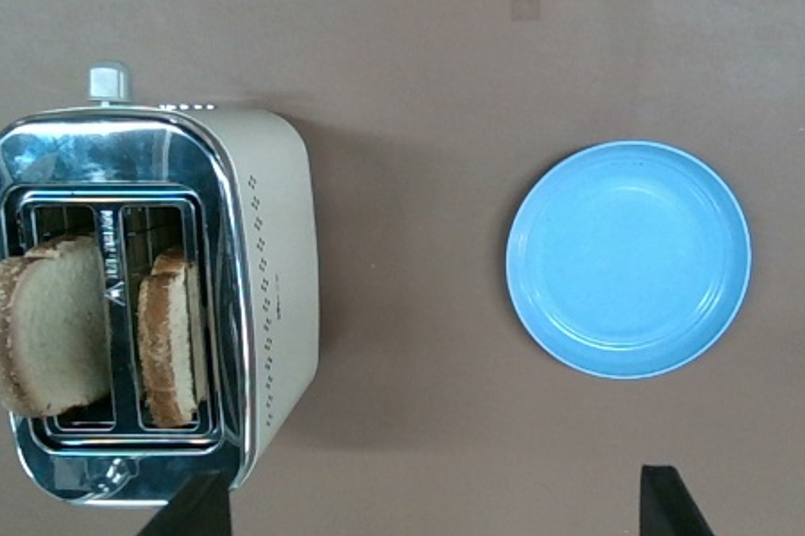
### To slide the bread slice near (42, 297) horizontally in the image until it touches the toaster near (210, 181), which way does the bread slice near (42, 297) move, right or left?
right

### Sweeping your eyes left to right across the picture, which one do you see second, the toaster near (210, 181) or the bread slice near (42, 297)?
the toaster

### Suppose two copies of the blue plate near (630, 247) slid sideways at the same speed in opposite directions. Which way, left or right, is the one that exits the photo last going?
left

